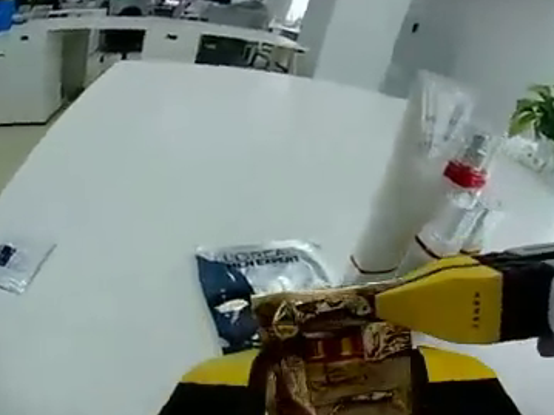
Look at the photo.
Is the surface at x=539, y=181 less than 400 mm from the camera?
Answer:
no
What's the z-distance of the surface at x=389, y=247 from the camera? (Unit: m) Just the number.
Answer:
0.226
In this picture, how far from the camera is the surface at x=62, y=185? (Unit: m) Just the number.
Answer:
0.306
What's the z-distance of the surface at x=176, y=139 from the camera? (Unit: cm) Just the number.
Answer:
44.8
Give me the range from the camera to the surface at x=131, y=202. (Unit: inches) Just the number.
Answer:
12.2
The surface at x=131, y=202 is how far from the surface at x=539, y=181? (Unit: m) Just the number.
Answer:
1.000
